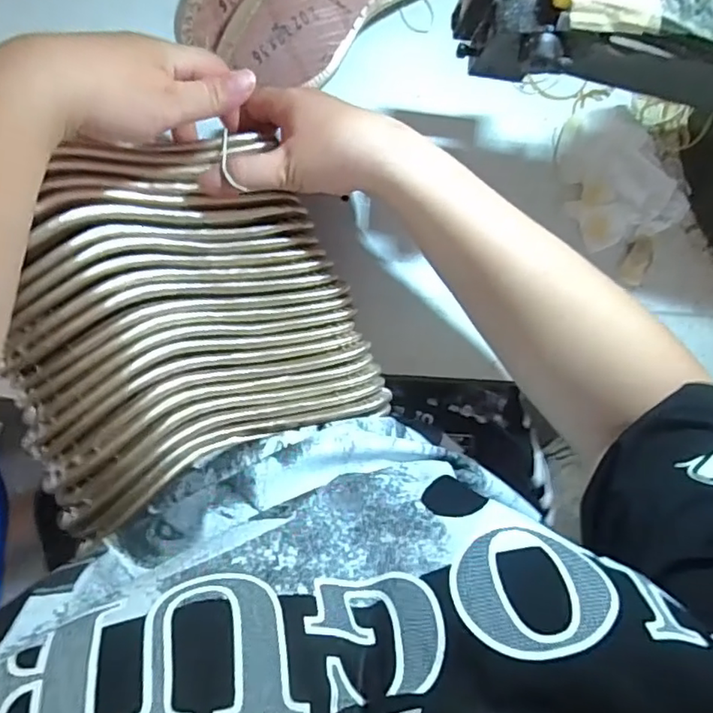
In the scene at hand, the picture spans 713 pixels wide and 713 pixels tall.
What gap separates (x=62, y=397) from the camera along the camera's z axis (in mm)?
362

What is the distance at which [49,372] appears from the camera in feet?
1.192

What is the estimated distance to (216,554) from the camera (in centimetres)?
23.2

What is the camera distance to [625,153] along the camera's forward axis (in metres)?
0.477

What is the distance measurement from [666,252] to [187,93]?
39.3 cm

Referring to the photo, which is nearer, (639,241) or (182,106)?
(182,106)

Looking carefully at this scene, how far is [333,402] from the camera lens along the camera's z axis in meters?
0.398

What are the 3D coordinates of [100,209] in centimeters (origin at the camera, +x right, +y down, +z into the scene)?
(-15.9, -9.2, 36.7)

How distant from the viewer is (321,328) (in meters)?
0.407

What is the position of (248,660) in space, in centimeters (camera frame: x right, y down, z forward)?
(-3.6, 10.1, 19.4)

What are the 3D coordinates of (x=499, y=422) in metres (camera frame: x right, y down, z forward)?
(0.130, 0.060, 0.536)

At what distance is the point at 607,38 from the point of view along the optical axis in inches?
12.22

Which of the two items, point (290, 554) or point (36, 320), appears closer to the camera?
point (290, 554)

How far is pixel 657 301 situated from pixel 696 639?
356mm

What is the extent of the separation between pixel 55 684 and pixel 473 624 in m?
0.136

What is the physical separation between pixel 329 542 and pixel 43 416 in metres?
0.220

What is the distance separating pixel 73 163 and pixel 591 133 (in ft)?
1.250

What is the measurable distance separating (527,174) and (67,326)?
0.362 meters

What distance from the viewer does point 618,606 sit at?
0.208 metres

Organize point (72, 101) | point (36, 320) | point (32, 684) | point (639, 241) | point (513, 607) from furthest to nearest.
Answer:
point (639, 241), point (36, 320), point (72, 101), point (513, 607), point (32, 684)

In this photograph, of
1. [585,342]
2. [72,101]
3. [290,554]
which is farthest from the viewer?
[585,342]

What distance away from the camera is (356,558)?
252 mm
